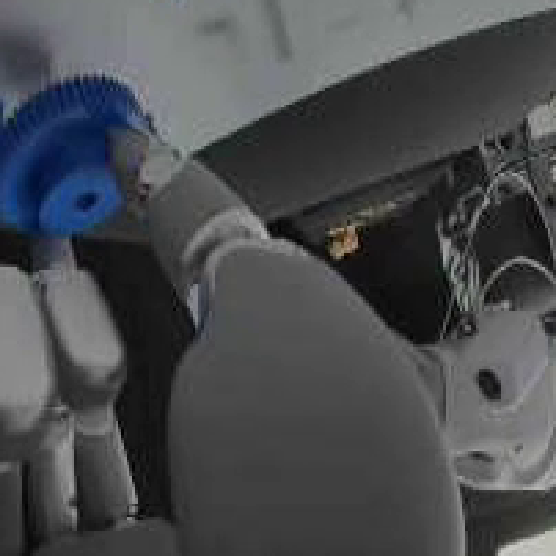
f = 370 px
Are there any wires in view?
Yes, on the right

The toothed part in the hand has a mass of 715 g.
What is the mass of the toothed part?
Its mass is 715 g.

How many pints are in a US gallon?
Eight pints

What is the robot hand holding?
A blue gear

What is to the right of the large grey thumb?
Wires and a grey mechanical part

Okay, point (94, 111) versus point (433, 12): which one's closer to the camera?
Point (94, 111).

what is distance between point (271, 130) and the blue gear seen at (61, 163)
9in.

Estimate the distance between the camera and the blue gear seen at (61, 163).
4in.

